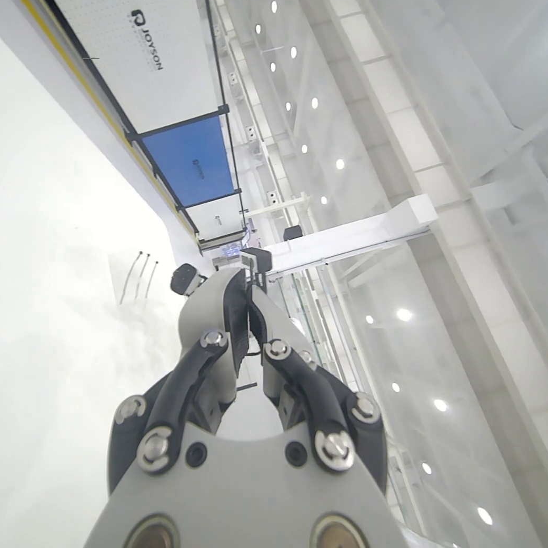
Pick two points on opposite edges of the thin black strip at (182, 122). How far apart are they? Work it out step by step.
Physical span ≈ 77.0 cm
Opposite edges: (141, 137), (228, 107)
Span in pixels = √((228 − 141)² + (137 − 107)²) = 92 px
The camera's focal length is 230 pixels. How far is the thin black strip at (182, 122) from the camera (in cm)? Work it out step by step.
Distance = focal length × physical span / span in pixels = 230 × 77.0 / 92 = 192.5 cm
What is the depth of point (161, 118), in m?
1.89
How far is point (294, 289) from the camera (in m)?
5.12
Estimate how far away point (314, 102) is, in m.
4.59
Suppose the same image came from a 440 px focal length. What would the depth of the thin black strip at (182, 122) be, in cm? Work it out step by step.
Distance = focal length × physical span / span in pixels = 440 × 77.0 / 92 = 368.3 cm
